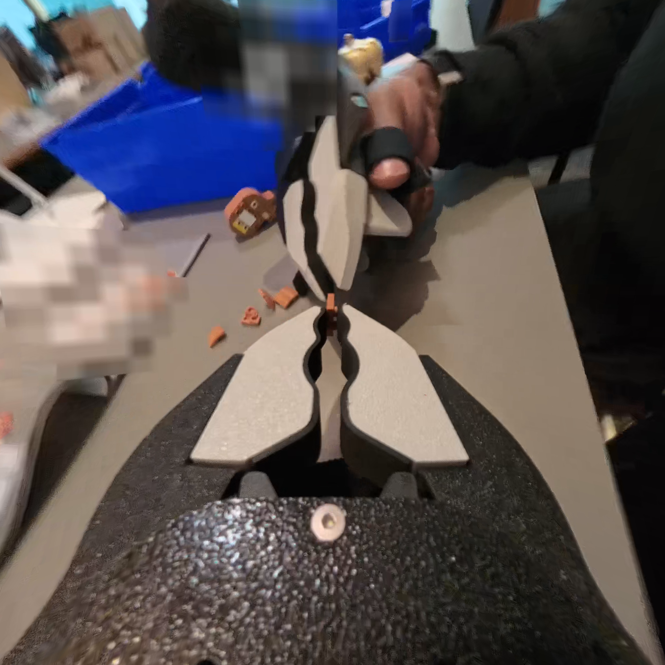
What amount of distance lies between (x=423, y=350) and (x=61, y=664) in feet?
0.58

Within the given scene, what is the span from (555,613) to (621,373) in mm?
167

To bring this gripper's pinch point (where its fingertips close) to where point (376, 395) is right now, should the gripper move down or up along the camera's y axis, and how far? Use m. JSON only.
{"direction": "down", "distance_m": 0.029}

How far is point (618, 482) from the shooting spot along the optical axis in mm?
135

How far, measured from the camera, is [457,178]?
0.28m

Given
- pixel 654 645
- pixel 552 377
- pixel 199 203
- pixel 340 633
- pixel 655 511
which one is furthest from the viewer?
pixel 199 203

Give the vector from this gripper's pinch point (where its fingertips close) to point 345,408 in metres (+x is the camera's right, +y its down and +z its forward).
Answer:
(0.004, 0.031, -0.067)

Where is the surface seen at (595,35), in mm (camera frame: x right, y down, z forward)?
(208, -234, 220)

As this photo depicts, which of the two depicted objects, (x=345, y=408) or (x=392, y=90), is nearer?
(x=345, y=408)

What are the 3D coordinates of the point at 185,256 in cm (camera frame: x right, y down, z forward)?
(-16.0, -8.3, 30.4)

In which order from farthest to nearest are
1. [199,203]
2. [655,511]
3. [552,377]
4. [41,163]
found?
[41,163] → [199,203] → [552,377] → [655,511]

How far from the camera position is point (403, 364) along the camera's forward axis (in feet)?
0.30

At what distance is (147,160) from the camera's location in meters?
0.33

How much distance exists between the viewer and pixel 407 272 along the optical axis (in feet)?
0.73

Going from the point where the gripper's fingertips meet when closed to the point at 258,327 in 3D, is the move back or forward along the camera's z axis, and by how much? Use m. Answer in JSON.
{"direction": "forward", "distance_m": 0.083}

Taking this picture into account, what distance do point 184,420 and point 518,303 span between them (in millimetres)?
204

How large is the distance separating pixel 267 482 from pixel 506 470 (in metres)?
0.05

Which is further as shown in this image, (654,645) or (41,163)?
(41,163)

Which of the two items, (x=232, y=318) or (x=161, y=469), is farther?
(x=232, y=318)

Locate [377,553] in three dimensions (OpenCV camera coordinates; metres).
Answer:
(0.007, 0.036, 0.045)

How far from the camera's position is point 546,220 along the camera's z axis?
9.49 inches

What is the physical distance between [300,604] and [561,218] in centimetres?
29.8

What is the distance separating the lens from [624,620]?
10.5 cm

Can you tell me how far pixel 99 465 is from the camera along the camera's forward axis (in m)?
0.19

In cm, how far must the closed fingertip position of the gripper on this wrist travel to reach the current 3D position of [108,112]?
50.4

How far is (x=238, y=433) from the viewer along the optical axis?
68 mm

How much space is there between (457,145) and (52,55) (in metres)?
3.18
